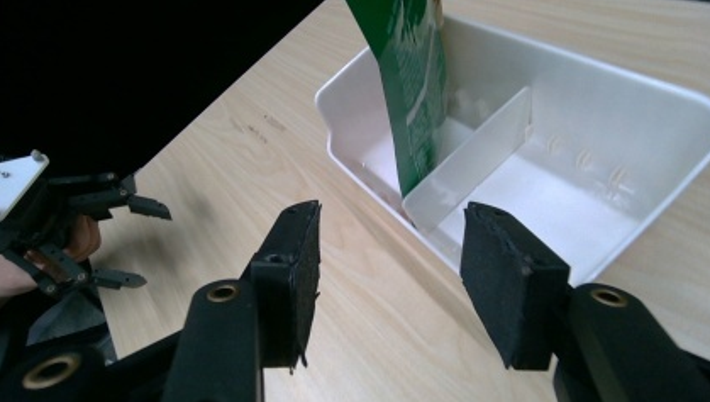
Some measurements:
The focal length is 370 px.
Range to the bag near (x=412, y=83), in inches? 8 in
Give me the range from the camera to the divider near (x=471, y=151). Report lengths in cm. 27 cm
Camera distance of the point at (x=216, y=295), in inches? 3 in
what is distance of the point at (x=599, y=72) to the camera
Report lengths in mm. 217 mm
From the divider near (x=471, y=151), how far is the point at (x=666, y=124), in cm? 11 cm
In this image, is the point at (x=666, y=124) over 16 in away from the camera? no
